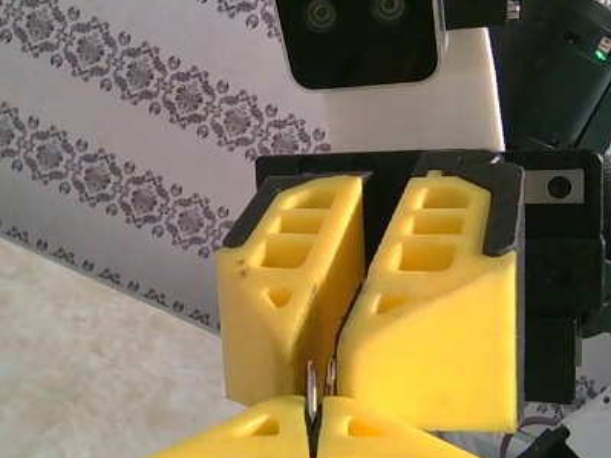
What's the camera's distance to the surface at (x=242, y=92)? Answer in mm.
668 millimeters
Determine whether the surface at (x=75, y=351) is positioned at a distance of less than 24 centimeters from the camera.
No
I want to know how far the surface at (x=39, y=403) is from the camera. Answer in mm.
447 millimeters
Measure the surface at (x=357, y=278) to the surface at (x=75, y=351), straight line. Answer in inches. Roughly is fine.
17 inches
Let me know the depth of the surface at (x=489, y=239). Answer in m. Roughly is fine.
0.11 meters
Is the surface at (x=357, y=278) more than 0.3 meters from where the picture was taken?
No
